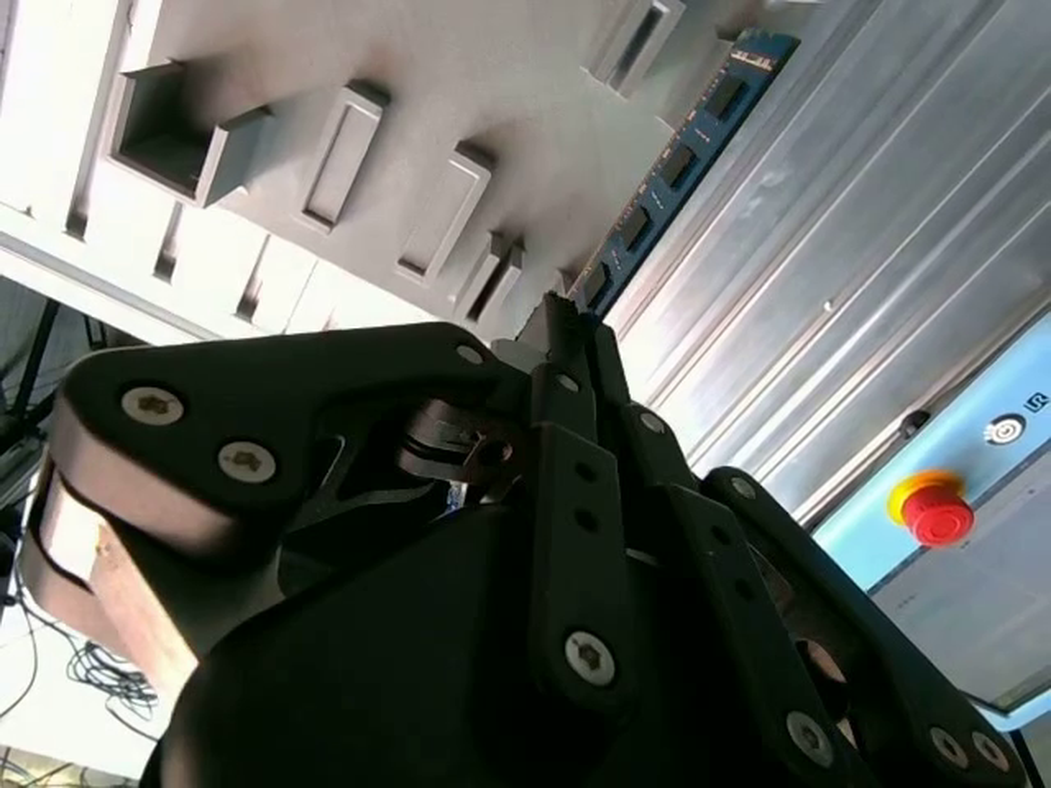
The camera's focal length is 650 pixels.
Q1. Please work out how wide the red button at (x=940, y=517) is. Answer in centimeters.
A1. 3.0

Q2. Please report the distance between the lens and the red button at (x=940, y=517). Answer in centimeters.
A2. 30.6

